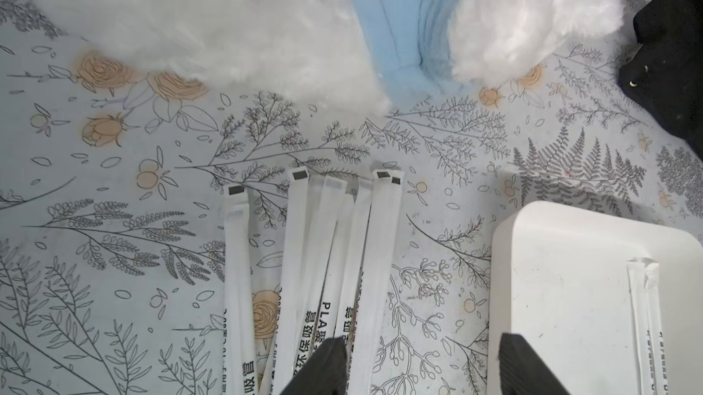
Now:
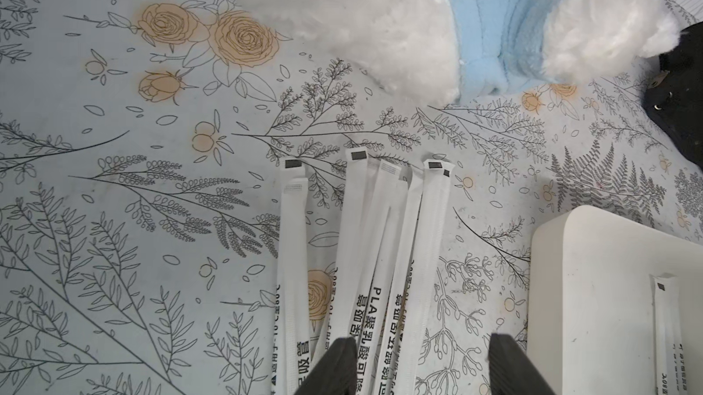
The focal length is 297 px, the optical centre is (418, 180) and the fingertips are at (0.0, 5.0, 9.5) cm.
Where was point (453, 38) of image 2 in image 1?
[365, 53]
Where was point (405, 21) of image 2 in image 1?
[299, 49]
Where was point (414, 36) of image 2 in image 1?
[316, 60]
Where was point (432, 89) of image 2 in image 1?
[358, 104]
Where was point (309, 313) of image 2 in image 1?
[257, 333]
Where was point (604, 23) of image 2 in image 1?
[495, 27]
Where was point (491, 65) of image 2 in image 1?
[413, 74]
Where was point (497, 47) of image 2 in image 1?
[416, 55]
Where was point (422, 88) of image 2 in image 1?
[347, 105]
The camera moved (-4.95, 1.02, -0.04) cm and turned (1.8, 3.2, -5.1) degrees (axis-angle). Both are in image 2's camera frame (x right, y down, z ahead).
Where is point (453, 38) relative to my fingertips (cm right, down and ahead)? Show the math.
In image 1: (365, 53)
Lens distortion: small
With the camera's turn undone = (365, 53) rotated by (-1.8, -3.2, 5.1) degrees = (360, 58)
Disparity in x = 360 - 453 = -93 px
Pixels from centre = 360 - 418 = -58 px
Depth = (focal length × move right - pixels from centre × move ahead) / disparity = (297 × (-4.95) - (-58) × (-0.04)) / (-93) = (-1470.15 - 2.32) / (-93) = -1472.47 / (-93) = 15.8 cm
Right of the camera ≈ 1.9 cm
Down from the camera ≈ -7.1 cm
Offset = (right, down, depth) - fingertips = (1.9, -7.1, 15.8) - (0.0, 5.0, 9.5) = (1.9, -12.1, 6.3) cm
Between the fingers? no
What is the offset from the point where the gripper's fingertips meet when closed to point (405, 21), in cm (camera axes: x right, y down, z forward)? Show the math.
In image 1: (299, 49)
Lens distortion: small
With the camera's turn undone = (299, 49) rotated by (-1.8, -3.2, 5.1) degrees = (293, 46)
Disparity in x = 293 - 405 = -112 px
Pixels from centre = 293 - 418 = -125 px
Depth = (focal length × move right - pixels from centre × move ahead) / disparity = (297 × (-4.95) - (-125) × (-0.04)) / (-112) = (-1470.15 - 5) / (-112) = -1475.15 / (-112) = 13.2 cm
Right of the camera ≈ -0.6 cm
Down from the camera ≈ -6.6 cm
Offset = (right, down, depth) - fingertips = (-0.6, -6.6, 13.2) - (0.0, 5.0, 9.5) = (-0.6, -11.6, 3.7) cm
Between the fingers? no
